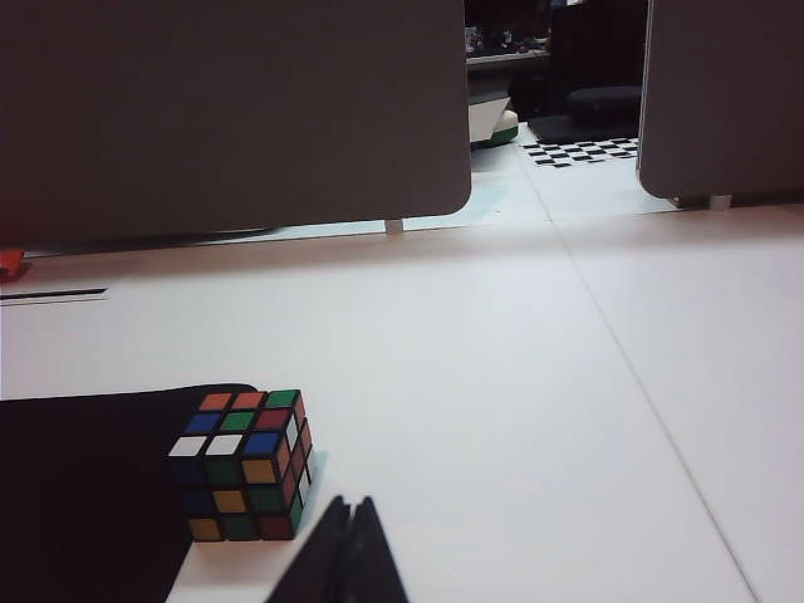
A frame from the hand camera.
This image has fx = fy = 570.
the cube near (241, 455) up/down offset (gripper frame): 13.2 centimetres down
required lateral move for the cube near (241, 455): Left
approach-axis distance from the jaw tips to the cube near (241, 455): 13.8 centimetres
